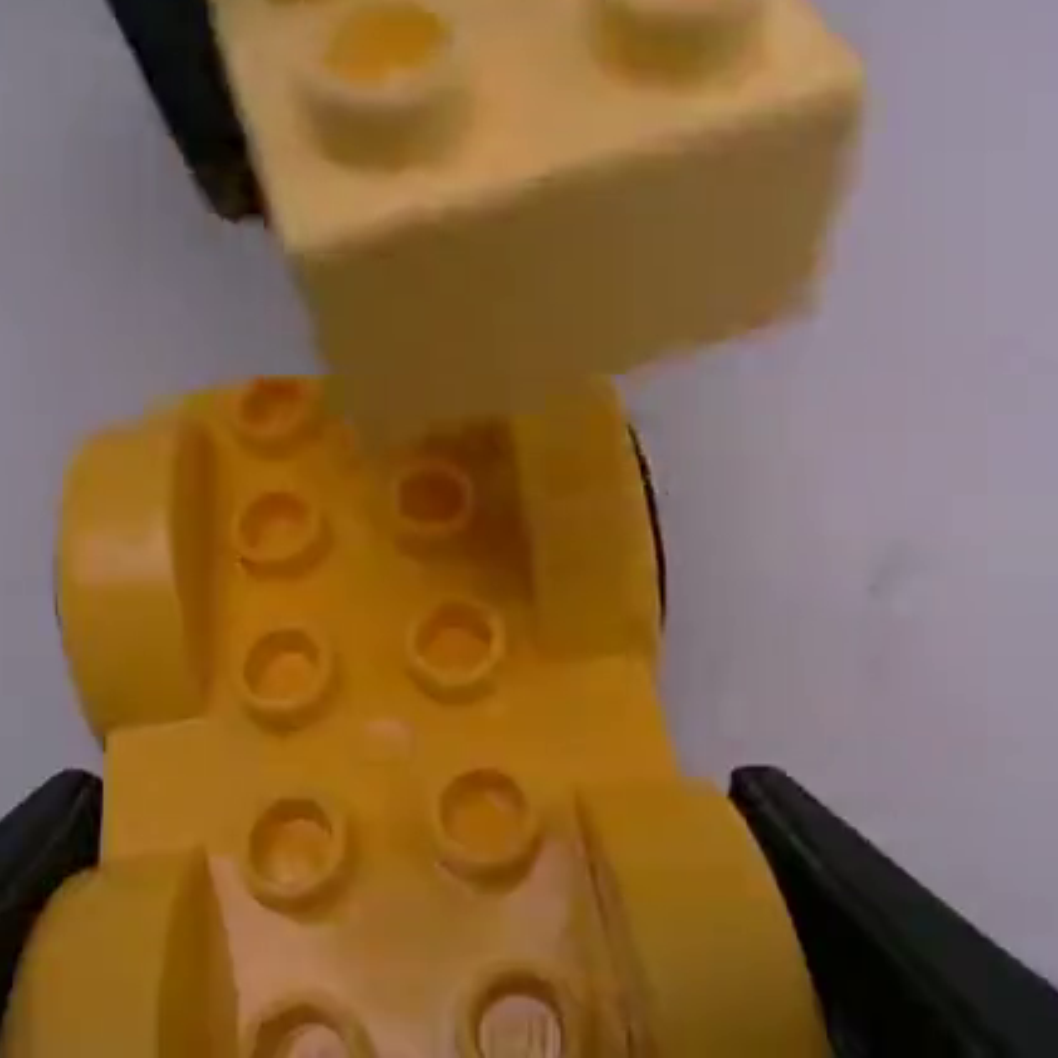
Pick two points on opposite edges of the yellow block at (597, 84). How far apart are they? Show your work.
Real size ≈ 3.1 cm
Edges: (262, 180), (820, 21)
Size in pixels = √((820 - 262)² + (180 - 21)²) = 580 px
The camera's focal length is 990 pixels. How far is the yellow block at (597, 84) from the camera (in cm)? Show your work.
Depth = focal length × real size / size in pixels = 990 × 3.1 / 580 = 5.3 cm
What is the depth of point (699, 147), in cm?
5.1
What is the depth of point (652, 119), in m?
0.05
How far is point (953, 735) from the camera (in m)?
0.10
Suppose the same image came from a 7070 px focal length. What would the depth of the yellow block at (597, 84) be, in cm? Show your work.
Depth = focal length × real size / size in pixels = 7070 × 3.1 / 580 = 37.8 cm
